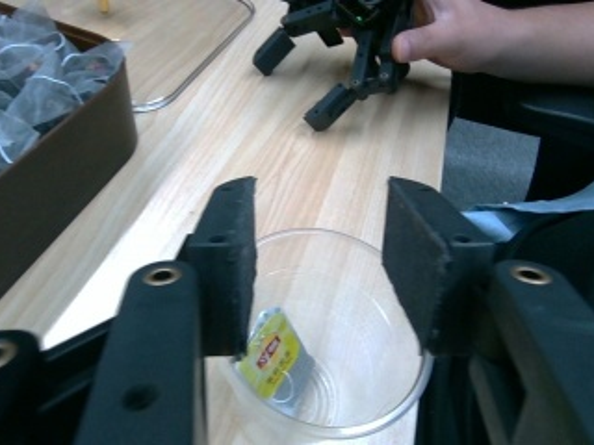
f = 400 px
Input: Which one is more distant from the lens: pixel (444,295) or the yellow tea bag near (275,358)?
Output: The yellow tea bag near (275,358).
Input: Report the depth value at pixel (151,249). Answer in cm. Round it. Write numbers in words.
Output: Twenty-four centimetres.
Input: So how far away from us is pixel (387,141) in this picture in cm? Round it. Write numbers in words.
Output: Thirty-four centimetres.
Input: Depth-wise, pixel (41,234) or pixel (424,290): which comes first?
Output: Pixel (424,290).
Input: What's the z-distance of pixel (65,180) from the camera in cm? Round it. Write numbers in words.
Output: Twenty-two centimetres.
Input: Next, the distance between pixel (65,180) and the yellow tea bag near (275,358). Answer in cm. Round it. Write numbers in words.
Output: Sixteen centimetres.
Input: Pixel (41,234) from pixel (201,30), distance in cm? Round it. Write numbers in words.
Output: Twenty-eight centimetres.
